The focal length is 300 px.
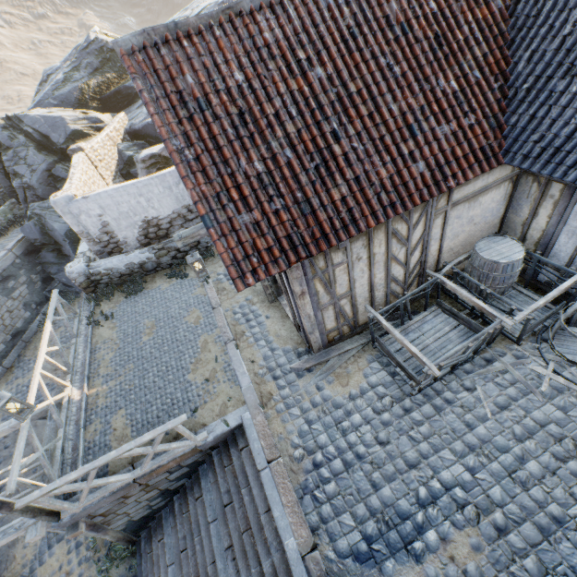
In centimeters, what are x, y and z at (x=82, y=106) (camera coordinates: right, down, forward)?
(-1286, -1137, 1863)

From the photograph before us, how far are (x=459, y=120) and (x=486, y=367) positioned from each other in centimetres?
473

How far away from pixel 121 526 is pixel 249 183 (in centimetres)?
844

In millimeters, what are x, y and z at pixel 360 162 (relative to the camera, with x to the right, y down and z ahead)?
(1230, -2155, 5046)

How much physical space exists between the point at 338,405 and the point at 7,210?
72.7ft

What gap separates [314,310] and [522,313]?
378cm

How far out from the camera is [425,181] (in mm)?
5174

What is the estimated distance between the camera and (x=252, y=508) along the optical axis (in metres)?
5.44

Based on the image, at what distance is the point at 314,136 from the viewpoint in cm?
496

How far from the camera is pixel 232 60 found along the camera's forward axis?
490cm

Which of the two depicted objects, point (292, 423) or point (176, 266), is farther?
point (176, 266)

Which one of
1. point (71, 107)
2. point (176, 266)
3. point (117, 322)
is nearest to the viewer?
point (117, 322)

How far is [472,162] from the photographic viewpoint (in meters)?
5.29

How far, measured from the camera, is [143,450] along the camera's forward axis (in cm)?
546

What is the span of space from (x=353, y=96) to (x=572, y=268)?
5.37m

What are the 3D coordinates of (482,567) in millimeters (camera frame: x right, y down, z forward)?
(2694, 3871, 4057)

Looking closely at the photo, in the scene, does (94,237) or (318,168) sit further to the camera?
(94,237)

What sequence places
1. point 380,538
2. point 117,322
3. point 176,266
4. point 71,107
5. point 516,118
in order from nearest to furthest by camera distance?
1. point 380,538
2. point 516,118
3. point 117,322
4. point 176,266
5. point 71,107

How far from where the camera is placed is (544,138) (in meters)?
4.96

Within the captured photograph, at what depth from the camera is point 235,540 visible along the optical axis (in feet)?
18.0

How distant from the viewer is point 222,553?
566cm

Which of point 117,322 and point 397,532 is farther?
point 117,322

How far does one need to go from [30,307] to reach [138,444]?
15.1 m
